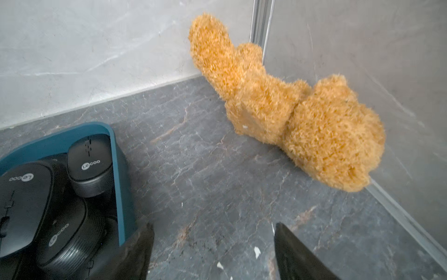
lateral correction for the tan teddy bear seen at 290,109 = right
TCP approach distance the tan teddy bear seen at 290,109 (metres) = 0.14
